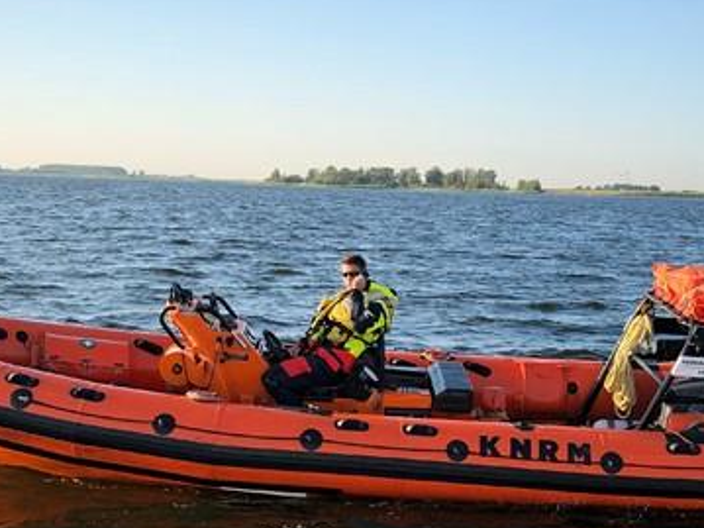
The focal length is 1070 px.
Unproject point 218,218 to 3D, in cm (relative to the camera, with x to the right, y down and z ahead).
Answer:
(-670, -218, 5445)

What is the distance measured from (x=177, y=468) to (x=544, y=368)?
3267 mm

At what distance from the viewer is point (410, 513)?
765 centimetres

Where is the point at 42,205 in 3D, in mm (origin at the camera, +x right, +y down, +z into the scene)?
(-18016, -3299, 63187)

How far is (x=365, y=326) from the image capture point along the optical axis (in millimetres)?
8013

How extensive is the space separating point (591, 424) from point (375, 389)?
6.11 feet

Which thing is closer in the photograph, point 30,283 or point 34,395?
point 34,395

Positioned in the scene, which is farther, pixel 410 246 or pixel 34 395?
pixel 410 246

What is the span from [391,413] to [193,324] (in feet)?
5.47

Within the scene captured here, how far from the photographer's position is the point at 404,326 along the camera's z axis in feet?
53.8

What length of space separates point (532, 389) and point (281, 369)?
2.19m

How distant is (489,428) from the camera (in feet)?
24.8

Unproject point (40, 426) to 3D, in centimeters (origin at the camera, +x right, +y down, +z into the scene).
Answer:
(-222, 116, 755)

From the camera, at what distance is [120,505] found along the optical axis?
7.53 metres

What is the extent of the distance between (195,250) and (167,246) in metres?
1.61

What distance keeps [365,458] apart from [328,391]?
885 mm

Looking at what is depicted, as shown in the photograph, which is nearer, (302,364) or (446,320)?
(302,364)

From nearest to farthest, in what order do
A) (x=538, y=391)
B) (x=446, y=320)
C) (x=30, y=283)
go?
(x=538, y=391)
(x=446, y=320)
(x=30, y=283)

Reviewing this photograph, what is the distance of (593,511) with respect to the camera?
25.1ft

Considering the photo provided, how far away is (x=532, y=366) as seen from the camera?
895cm

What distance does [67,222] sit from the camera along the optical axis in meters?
43.5

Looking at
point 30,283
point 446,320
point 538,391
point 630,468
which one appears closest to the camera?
point 630,468

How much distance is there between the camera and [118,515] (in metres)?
7.34
